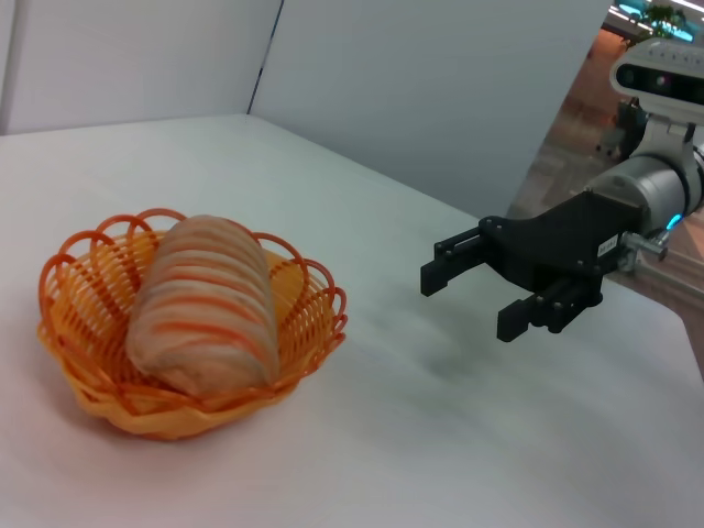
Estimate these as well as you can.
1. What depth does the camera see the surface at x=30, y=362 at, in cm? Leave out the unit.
30.6
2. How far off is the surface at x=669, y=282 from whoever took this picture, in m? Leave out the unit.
2.803
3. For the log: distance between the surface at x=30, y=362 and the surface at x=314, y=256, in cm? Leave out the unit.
25.8
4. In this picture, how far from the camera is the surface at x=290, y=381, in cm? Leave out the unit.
29.2
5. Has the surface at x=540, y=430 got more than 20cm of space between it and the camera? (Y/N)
Y
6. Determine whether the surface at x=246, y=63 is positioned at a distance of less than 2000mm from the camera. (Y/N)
Y
